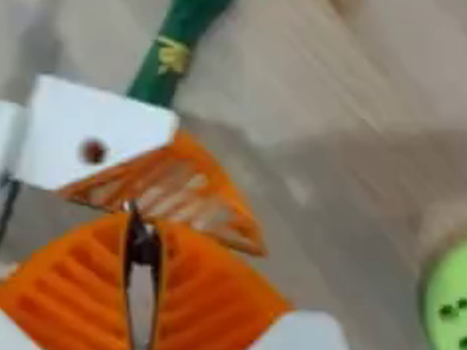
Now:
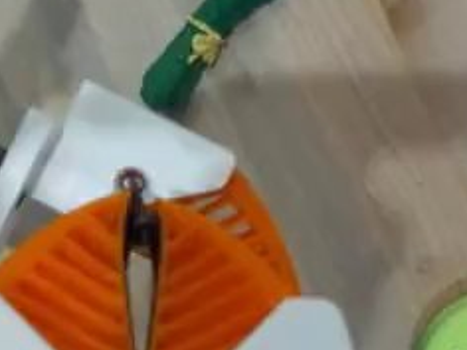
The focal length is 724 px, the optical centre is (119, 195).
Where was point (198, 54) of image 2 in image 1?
[168, 64]
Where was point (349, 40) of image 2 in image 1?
[301, 31]
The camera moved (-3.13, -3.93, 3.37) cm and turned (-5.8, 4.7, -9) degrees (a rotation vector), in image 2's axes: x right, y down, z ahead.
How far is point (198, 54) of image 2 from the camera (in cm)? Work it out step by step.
In image 1: (168, 64)
Lens distortion: small
Corrected for the turn = (168, 64) rotated by (5.8, -4.7, 9) degrees = (135, -8)
Shift in x = 135 - 198 = -63 px
Pixels from centre = 135 - 119 = 16 px
Depth = (focal length * move right - pixels from centre * move ahead) / shift = (724 * (-3.13) - 16 * 3.37) / (-63) = (-2266.12 - 53.92) / (-63) = -2320.04 / (-63) = 36.8 cm
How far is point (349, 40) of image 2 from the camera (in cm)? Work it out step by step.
In image 1: (301, 31)
Lens distortion: small
Corrected for the turn = (301, 31) rotated by (5.8, -4.7, 9) degrees = (272, -17)
Shift in x = 272 - 349 = -77 px
Pixels from centre = 272 - 119 = 153 px
Depth = (focal length * move right - pixels from centre * move ahead) / shift = (724 * (-3.13) - 153 * 3.37) / (-77) = (-2266.12 - 515.61) / (-77) = -2781.73 / (-77) = 36.1 cm
